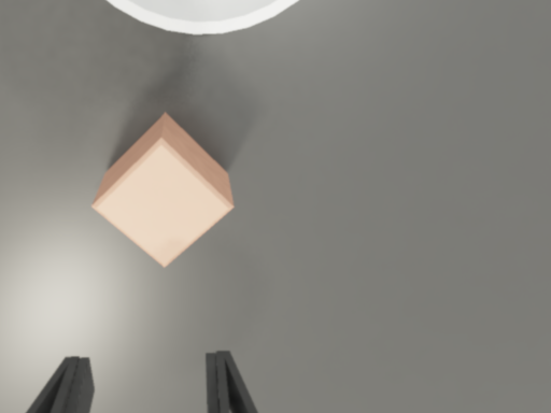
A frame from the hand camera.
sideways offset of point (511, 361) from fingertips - right by 6.2 inches
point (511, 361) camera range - 9.5 inches
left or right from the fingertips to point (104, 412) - left
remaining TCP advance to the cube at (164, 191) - 2.9 inches
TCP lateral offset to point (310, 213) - right by 2.2 inches
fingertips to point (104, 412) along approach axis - 4.1 inches
